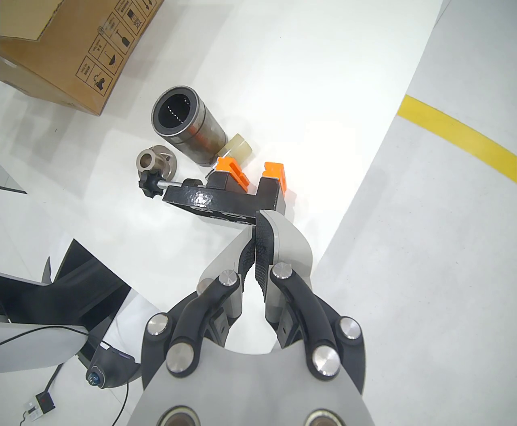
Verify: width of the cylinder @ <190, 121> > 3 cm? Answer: Yes.
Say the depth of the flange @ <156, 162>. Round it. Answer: Approximately 23 cm.
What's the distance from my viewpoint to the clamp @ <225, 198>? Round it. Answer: Approximately 16 cm.
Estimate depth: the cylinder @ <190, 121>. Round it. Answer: Approximately 17 cm.
